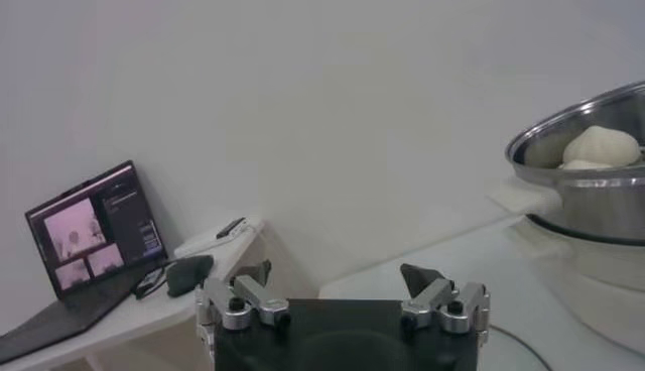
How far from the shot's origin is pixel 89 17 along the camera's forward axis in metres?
0.724

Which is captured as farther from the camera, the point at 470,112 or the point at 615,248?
the point at 470,112

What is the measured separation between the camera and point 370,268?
76.6 centimetres

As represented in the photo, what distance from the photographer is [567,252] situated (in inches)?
13.72

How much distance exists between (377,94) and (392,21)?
0.457ft

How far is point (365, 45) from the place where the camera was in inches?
26.02

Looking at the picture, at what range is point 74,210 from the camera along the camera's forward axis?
823mm

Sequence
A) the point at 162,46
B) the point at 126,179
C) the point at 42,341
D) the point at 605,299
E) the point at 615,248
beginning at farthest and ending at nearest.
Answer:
1. the point at 126,179
2. the point at 162,46
3. the point at 42,341
4. the point at 605,299
5. the point at 615,248

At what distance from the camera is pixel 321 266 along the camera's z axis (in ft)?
2.600

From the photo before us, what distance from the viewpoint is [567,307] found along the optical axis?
43.4 centimetres

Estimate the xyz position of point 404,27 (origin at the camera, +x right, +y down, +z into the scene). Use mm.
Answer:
(157, -310, 644)

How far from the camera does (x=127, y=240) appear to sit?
2.643 feet

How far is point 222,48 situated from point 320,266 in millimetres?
534

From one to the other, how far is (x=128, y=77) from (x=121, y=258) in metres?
0.435

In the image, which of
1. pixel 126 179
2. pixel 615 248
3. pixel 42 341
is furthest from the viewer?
pixel 126 179

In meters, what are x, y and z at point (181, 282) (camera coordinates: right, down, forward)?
(-0.225, 0.151, 0.522)

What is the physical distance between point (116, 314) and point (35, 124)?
0.555 metres

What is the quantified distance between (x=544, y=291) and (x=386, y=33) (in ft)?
1.720

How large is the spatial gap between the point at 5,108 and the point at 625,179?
1171mm

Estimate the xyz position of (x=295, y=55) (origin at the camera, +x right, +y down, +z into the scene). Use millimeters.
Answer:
(-59, -270, 684)

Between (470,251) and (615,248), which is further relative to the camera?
(470,251)

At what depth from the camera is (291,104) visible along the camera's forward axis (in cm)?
70.9

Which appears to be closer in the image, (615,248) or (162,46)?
(615,248)
